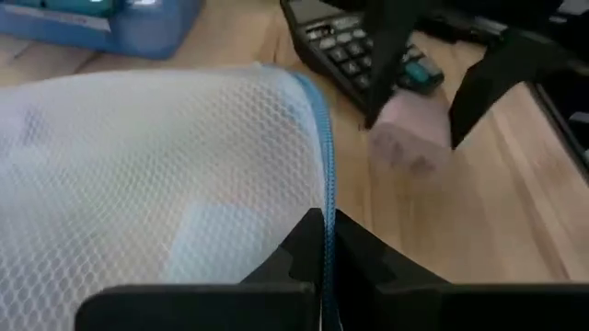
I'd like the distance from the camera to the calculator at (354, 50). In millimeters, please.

273 millimeters

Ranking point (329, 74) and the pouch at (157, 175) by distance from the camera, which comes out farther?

point (329, 74)

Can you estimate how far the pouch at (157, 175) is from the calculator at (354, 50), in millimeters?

204 millimeters

